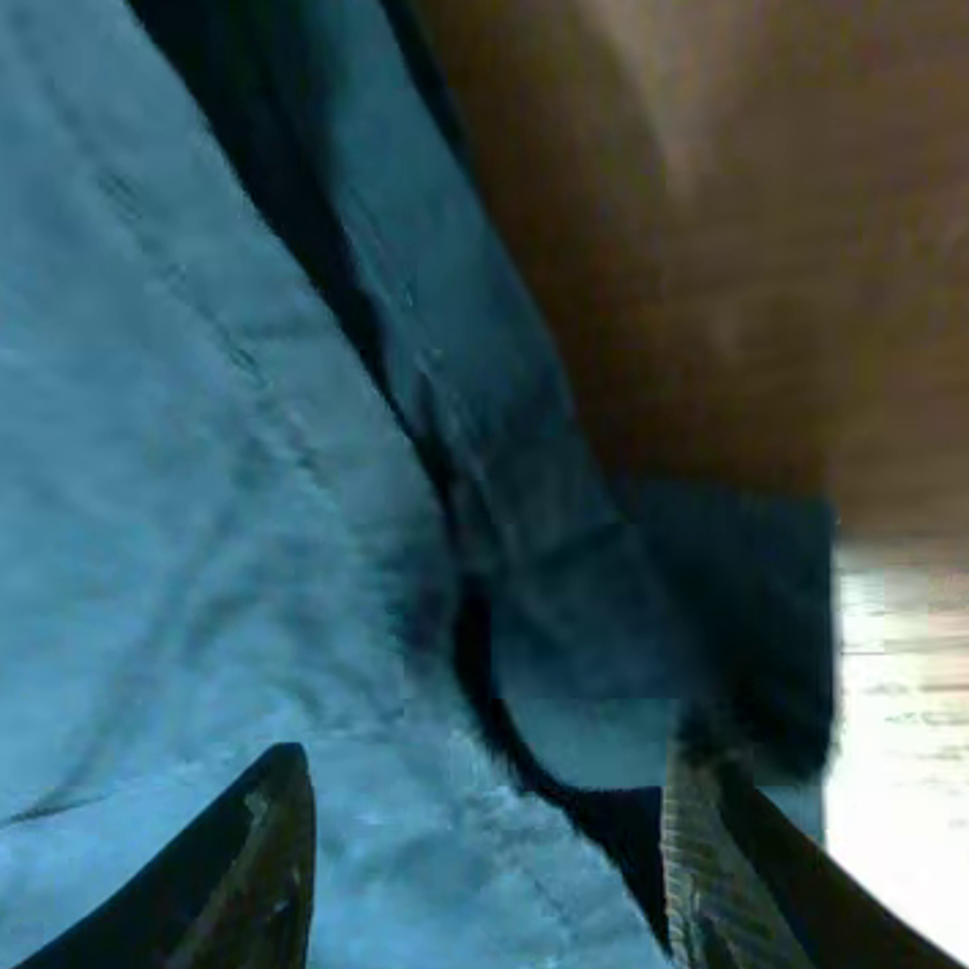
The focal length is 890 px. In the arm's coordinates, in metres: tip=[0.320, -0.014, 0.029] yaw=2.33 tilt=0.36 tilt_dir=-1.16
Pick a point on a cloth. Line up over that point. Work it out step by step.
Cloth: pixel (75, 506)
Where the gripper would land: (576, 644)
Gap right in the picture ≈ -0.092 m
Gap up in the picture ≈ 0.011 m
Picture right, in the arm's axes = (cos(yaw), sin(yaw)) = (cos(2.33), sin(2.33)) = (-0.688, 0.725)
Picture up, in the arm's axes = (-sin(yaw), cos(yaw)) = (-0.725, -0.688)
Move = gap right × picture right + gap up × picture up = -0.092 × (-0.688, 0.725) + 0.011 × (-0.725, -0.688) = (0.055, -0.074) m
Goal = tip + move = (0.320, -0.014) + (0.055, -0.074) = (0.375, -0.088) m
Length of the move = √(0.055² + (-0.074)²) = 0.092 m
Lined up already (within 0.02 m)? 0.092 ≥ 0.02, so no
